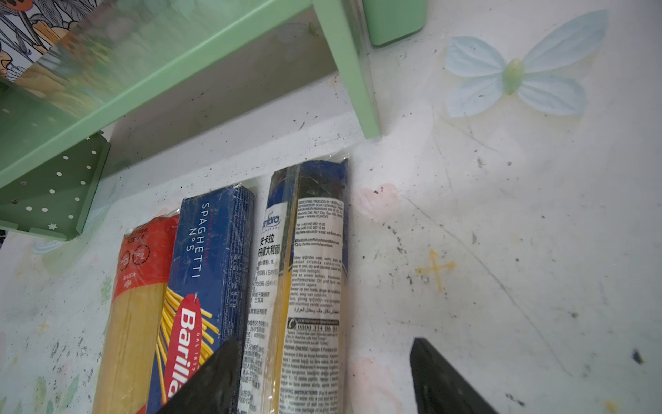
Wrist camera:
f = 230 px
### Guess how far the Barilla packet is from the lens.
about 20.5 centimetres

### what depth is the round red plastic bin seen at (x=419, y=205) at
I'd need a view that shows the round red plastic bin, and this one doesn't.

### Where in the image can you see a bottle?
I'd need a view that shows the bottle, and this one doesn't.

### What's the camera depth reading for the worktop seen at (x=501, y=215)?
about 15.3 centimetres

